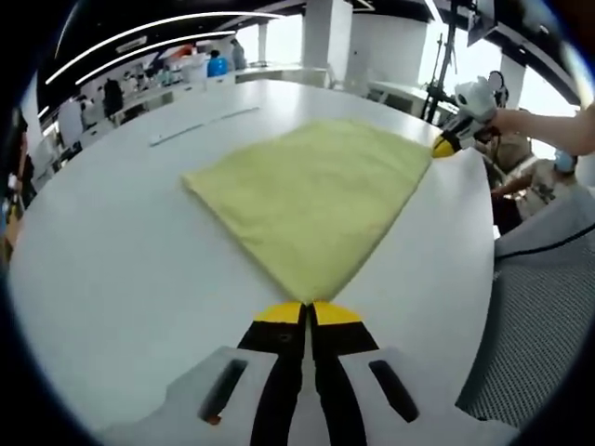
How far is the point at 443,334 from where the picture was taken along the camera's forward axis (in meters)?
0.100

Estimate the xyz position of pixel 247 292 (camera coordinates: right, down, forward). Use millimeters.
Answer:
(-41, 51, 128)

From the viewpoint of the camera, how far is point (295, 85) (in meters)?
0.759

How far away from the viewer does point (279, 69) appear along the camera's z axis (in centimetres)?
229.8

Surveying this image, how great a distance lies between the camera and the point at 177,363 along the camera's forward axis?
8.3 centimetres

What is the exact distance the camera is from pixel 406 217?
185 millimetres

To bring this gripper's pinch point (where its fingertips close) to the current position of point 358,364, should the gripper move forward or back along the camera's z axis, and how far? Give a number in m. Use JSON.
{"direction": "back", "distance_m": 0.071}

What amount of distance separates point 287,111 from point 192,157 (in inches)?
10.59

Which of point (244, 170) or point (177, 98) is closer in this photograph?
point (244, 170)

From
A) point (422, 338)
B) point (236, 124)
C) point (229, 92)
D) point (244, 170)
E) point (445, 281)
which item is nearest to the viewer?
point (422, 338)

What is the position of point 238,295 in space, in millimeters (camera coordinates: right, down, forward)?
(-47, 53, 126)

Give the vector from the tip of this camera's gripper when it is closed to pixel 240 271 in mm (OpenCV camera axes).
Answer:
(-47, -12, 14)

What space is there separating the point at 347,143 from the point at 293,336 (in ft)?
0.944

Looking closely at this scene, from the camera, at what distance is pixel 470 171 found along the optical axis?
0.990ft

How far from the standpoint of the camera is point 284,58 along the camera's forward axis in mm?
3947

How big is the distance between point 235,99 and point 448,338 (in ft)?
2.412

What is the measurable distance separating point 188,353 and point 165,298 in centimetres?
4.6

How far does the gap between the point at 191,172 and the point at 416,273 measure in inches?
10.92

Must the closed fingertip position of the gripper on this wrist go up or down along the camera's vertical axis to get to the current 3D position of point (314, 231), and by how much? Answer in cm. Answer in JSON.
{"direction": "up", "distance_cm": 4.0}

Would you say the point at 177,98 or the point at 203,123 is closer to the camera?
the point at 203,123

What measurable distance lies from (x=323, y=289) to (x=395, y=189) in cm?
15.5

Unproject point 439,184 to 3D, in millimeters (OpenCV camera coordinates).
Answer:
(196, -52, 241)

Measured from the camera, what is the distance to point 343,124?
36.1 centimetres

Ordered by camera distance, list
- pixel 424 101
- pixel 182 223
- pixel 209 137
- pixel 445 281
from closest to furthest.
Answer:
1. pixel 445 281
2. pixel 182 223
3. pixel 209 137
4. pixel 424 101

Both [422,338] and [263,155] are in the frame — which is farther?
[263,155]

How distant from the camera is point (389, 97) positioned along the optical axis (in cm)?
178.6

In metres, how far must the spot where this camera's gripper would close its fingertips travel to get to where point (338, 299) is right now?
0.025
